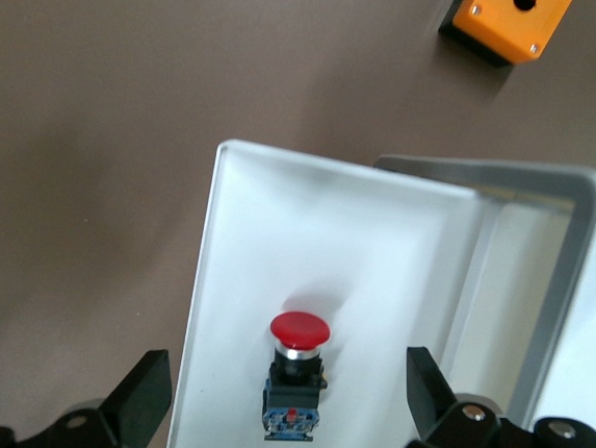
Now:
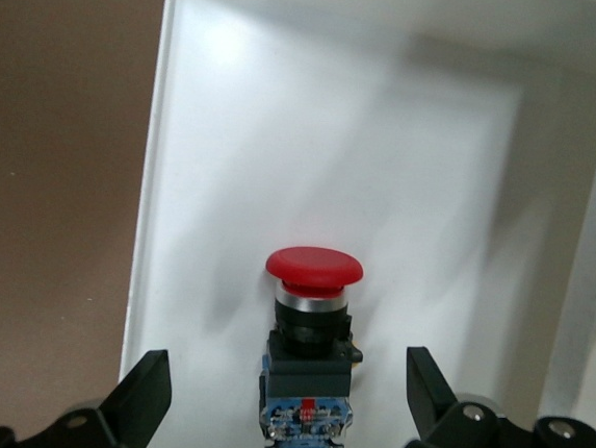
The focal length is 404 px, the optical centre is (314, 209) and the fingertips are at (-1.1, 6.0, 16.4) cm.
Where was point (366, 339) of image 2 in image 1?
[331, 373]
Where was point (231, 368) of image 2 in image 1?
[245, 385]
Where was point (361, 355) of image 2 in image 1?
[326, 384]
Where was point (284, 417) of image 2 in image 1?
[277, 419]
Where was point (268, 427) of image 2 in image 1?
[267, 424]
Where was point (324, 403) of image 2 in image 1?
[302, 412]
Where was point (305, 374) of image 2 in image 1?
[291, 394]
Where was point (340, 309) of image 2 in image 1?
[314, 357]
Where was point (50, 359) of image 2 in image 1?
[106, 357]
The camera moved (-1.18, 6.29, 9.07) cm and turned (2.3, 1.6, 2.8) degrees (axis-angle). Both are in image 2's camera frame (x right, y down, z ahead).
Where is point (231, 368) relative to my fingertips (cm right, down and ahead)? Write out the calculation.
Match in image 1: (245, 385)
Lens distortion: small
Corrected for the turn = (245, 385) rotated by (-2.3, -1.6, -2.8) degrees = (241, 409)
Disparity in y = 409 − 368 = 41 px
Pixels from centre = 409 − 209 = 200 px
Depth = (focal length × move down − pixels from centre × move ahead) ÷ disparity = (404 × 6.29 − 200 × 9.07) ÷ 41 = (2541.16 − 1814) ÷ 41 = 727.16 ÷ 41 = 17.7 cm
Right of the camera = (x − centre x) × depth ÷ focal length = (231 − 314) × 17.7 ÷ 404 = -3.6 cm
Down from the camera = (y − centre y) × depth ÷ focal length = (368 − 209) × 17.7 ÷ 404 = 7.0 cm
Offset = (right, down, depth) − fingertips = (-3.6, 7.0, 17.7) − (-1.1, 6.0, 16.4) = (-2.5, 1.0, 1.3) cm
Is that point where the fingertips would close? maybe
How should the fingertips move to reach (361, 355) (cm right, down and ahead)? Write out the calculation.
Match in image 1: (326, 384)
Lens distortion: small
Corrected for the turn = (326, 384) rotated by (-2.3, -1.6, -2.8) degrees = (324, 403)
Disparity in y = 403 − 355 = 48 px
Pixels from centre = 403 − 209 = 194 px
Depth = (focal length × move down − pixels from centre × move ahead) ÷ disparity = (404 × 6.29 − 194 × 9.07) ÷ 48 = (2541.16 − 1759.58) ÷ 48 = 781.58 ÷ 48 = 16.3 cm
Right of the camera = (x − centre x) × depth ÷ focal length = (361 − 314) × 16.3 ÷ 404 = 1.9 cm
Down from the camera = (y − centre y) × depth ÷ focal length = (355 − 209) × 16.3 ÷ 404 = 5.9 cm
Offset = (right, down, depth) − fingertips = (1.9, 5.9, 16.3) − (-1.1, 6.0, 16.4) = (3.0, -0.1, -0.1) cm
Is that point where the fingertips would close? maybe
